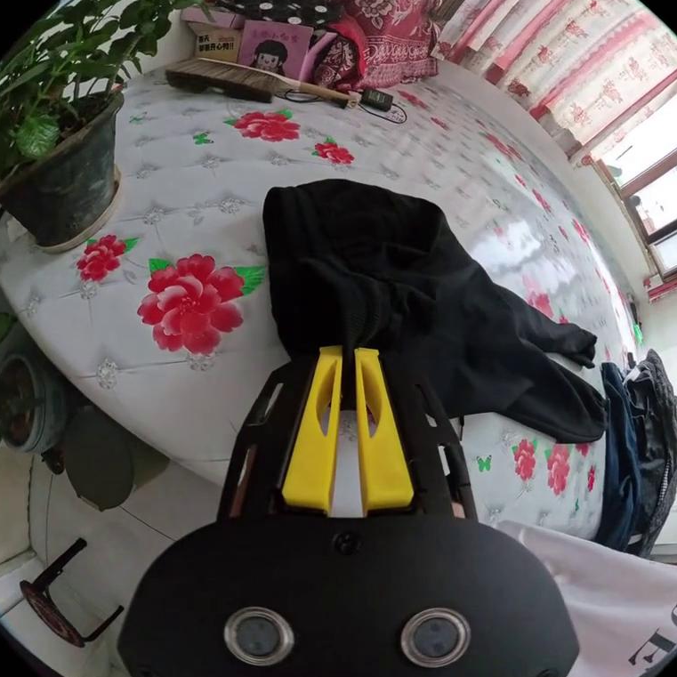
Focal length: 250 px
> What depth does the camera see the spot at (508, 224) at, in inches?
Roughly 26.2 inches
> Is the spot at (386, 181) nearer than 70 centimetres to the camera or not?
Yes
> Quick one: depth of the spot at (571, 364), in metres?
Roughly 0.549 metres
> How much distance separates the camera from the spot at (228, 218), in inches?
Roughly 13.9 inches
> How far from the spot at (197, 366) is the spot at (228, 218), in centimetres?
Roughly 23.5 centimetres
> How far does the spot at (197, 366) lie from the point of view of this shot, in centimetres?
Roughly 27.5 centimetres
